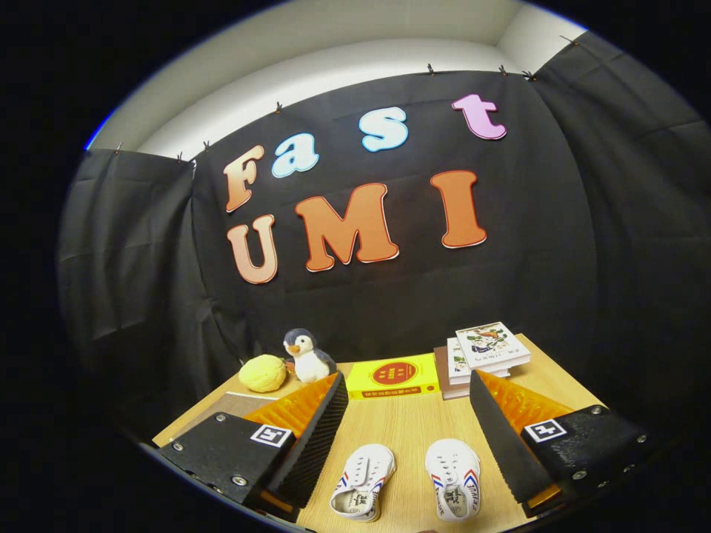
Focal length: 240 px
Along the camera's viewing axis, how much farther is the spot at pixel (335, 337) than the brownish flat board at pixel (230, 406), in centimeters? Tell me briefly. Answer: The spot at pixel (335, 337) is farther by 35.5 centimeters.
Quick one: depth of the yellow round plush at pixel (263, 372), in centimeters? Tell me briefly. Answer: It's 67.1 centimeters away.
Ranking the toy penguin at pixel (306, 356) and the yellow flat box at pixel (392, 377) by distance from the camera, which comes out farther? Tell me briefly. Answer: My answer is the toy penguin.
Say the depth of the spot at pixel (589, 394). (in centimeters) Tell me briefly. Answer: It's 26.0 centimeters away.
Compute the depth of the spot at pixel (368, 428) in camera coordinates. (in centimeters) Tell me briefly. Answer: 43.9 centimeters, roughly.
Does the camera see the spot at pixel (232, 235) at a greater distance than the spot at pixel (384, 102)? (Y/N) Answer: Y.
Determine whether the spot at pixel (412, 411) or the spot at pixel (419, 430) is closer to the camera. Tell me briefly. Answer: Should be the spot at pixel (419, 430).
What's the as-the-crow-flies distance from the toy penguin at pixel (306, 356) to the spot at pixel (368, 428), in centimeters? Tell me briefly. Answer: The distance is about 32.2 centimeters.
